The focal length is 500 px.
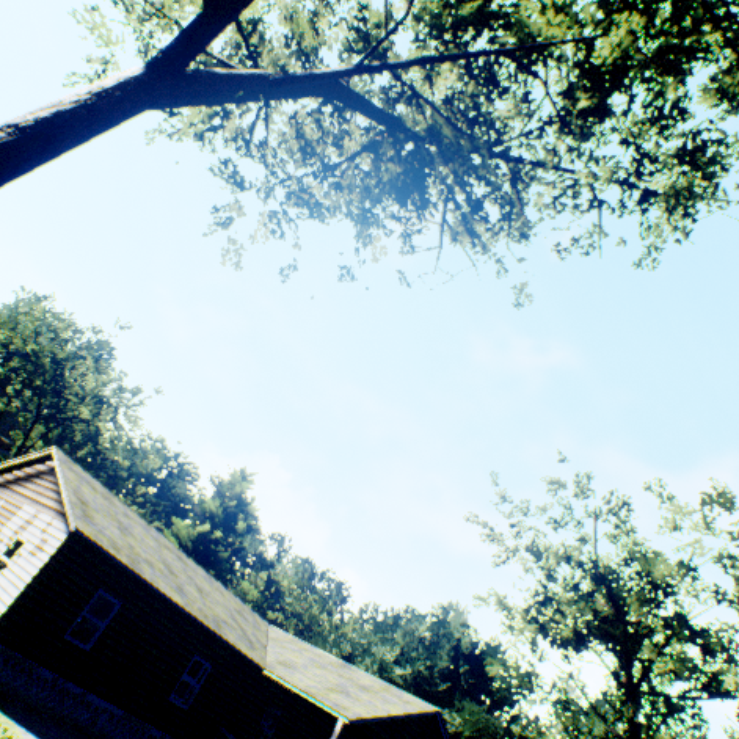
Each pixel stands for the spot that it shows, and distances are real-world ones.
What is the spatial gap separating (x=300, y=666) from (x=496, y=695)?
51.6 m

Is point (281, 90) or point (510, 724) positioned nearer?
point (281, 90)

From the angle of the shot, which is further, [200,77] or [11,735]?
[11,735]

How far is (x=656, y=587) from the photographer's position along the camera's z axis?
85.9 feet

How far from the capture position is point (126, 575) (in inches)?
650

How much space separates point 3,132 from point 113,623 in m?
16.4

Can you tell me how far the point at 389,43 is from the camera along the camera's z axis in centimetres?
1092

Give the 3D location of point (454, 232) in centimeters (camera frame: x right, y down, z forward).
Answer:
(271, -459, 1699)

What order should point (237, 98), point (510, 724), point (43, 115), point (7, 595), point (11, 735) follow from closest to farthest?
point (43, 115) < point (237, 98) < point (11, 735) < point (7, 595) < point (510, 724)

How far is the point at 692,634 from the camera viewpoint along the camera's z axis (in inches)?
977

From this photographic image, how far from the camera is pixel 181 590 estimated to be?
18.1 meters

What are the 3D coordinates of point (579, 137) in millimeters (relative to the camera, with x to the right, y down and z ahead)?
(4708, -5326, 11838)

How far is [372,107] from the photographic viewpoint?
11.0 meters

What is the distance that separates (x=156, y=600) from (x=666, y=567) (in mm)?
22428

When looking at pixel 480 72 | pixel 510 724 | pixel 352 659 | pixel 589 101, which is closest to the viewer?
pixel 589 101

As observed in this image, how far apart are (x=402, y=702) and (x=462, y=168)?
20080mm

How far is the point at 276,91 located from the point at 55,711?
18384 mm

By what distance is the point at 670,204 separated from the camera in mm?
13779

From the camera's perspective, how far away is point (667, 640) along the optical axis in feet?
90.6

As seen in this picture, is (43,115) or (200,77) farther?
(200,77)

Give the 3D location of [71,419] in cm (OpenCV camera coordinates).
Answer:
(-2948, 489, 4677)

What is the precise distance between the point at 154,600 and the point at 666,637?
25.4 metres

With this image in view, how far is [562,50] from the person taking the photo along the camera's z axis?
1112cm
